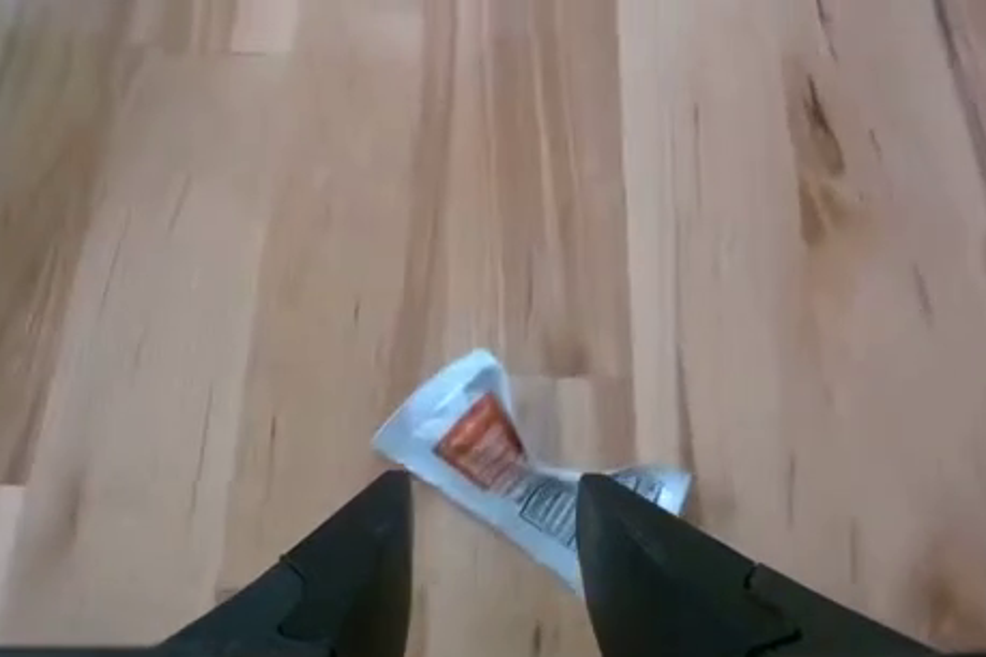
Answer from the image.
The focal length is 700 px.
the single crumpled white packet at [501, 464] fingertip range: 0.041 m.
